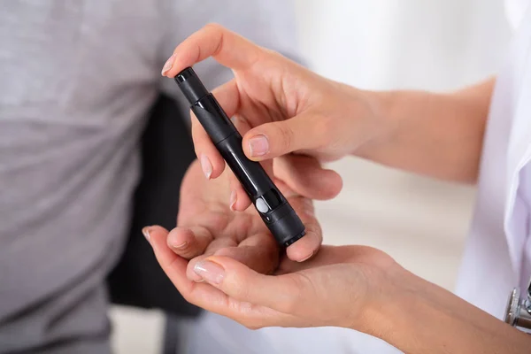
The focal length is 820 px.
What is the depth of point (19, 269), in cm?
58.2
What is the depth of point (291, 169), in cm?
51.4
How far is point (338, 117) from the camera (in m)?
0.49
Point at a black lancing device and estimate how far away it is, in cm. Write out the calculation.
Location: (241, 163)
Endpoints: (182, 71), (294, 241)
Size in the image = √((294 - 182)² + (241 - 71)²) = 204 px
True size ≈ 11.0 cm
Distance = focal length × true size / size in the image = 820 × 11.0 / 204 = 44.2 cm
